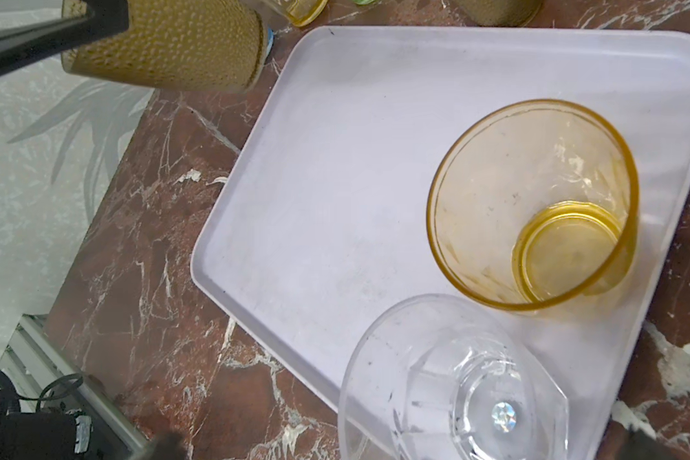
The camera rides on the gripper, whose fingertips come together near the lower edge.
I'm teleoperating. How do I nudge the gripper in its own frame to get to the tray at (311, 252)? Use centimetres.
left: 7, then down: 11, then forward: 24
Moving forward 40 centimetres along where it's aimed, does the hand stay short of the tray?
Nope.
